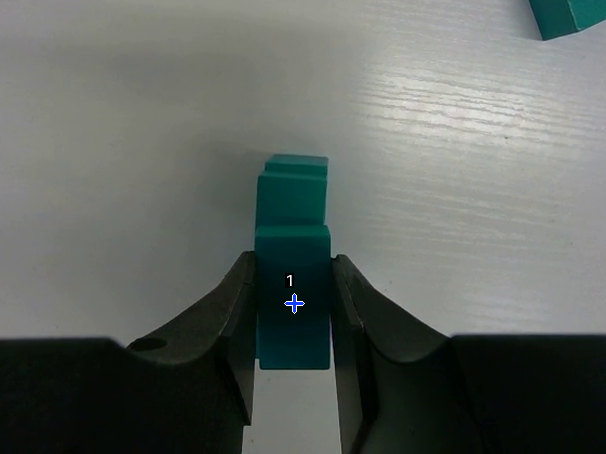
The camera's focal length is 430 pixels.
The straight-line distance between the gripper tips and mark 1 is 0.6 in.
